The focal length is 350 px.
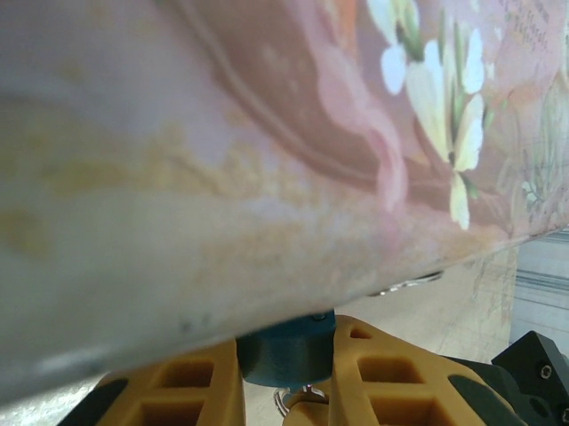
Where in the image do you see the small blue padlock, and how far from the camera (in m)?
[287,355], 0.077 m

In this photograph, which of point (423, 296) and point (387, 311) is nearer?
point (387, 311)

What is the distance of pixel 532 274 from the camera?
0.52 meters

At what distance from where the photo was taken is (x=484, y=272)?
0.37 m

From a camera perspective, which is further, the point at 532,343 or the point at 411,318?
the point at 411,318

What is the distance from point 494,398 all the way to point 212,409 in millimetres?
46

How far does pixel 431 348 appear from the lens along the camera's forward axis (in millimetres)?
285

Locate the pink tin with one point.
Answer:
(267, 133)

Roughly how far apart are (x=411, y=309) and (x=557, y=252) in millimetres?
394

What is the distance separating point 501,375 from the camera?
0.404 ft

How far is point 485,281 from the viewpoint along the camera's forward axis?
0.37 m

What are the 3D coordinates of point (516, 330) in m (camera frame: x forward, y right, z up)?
(0.530, 0.365, -0.186)

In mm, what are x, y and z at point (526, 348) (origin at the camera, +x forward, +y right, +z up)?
(133, 95, -53)

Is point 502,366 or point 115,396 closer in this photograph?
point 115,396

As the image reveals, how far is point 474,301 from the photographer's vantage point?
1.156 feet

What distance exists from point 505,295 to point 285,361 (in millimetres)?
472

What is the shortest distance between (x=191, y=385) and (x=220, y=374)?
0.039 ft

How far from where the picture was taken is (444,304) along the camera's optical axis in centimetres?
29.6

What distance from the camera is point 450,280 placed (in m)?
0.30
